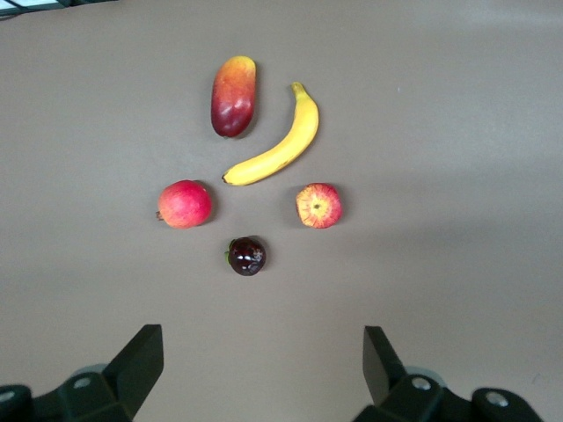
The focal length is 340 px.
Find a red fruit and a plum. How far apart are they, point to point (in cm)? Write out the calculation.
Red fruit: pixel (186, 202), depth ~ 50.9 cm
Plum: pixel (247, 255), depth ~ 52.5 cm
Offset in the image plane ~ 12.1 cm
Depth offset = 52.5 - 50.9 = 1.6 cm
Total distance = sqrt(offset in the image plane**2 + depth offset**2) = sqrt(12.1**2 + 1.6**2) = 12.2 cm
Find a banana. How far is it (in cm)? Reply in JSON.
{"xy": [277, 149], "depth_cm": 51.5}
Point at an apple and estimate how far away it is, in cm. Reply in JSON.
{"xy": [318, 207], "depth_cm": 49.4}
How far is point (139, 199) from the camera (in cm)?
57.9
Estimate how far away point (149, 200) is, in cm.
57.8
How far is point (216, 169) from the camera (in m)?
0.564
